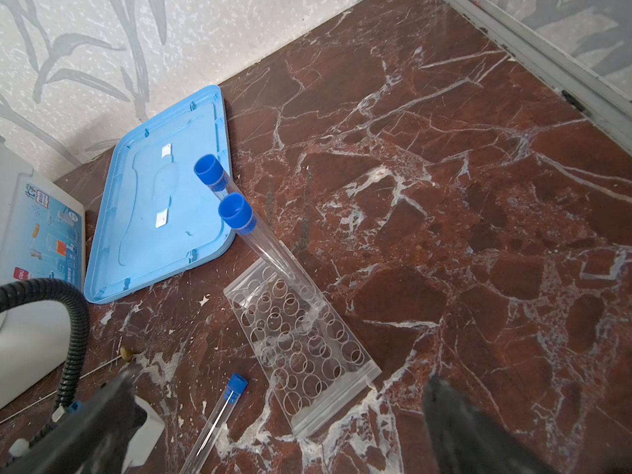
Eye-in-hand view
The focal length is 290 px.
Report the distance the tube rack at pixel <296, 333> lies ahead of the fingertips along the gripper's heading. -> Something like 5.4 in.
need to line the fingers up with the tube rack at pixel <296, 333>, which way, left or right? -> It's right for the tube rack at pixel <296, 333>.
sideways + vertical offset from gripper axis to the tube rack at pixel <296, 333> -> Shift 0.9 in to the right and 4.8 in down.
